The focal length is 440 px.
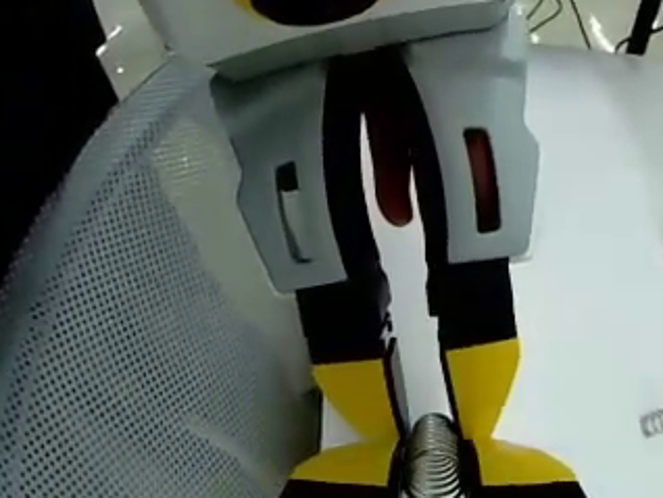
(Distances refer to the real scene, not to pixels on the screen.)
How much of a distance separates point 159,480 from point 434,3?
0.26 metres

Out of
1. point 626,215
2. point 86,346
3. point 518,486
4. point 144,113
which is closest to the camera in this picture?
point 518,486

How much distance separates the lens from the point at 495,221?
0.346ft

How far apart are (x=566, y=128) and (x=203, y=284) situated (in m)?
0.35

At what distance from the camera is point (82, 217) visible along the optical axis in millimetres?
197

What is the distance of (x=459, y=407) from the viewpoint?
0.380ft

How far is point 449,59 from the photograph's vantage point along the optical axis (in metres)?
0.10

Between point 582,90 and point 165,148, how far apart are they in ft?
1.38

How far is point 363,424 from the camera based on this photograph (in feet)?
0.41

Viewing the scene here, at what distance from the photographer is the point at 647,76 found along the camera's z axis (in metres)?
0.41

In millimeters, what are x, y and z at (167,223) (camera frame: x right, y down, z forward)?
(-96, -14, 246)

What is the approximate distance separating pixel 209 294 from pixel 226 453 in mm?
102

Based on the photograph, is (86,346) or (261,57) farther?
(86,346)

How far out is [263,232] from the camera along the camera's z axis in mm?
118

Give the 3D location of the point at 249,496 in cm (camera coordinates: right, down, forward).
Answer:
(-6.2, 16.2, 25.7)

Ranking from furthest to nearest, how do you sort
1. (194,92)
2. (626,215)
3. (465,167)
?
(626,215) → (194,92) → (465,167)

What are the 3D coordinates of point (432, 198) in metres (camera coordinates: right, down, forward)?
(0.026, -0.013, 0.112)

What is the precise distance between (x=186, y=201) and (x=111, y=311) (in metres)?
0.08

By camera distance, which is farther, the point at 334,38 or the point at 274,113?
the point at 274,113

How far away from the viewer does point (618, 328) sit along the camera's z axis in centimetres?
25.1

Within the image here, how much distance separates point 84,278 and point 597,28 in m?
2.67

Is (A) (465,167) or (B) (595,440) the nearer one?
(A) (465,167)

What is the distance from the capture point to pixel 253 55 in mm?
89
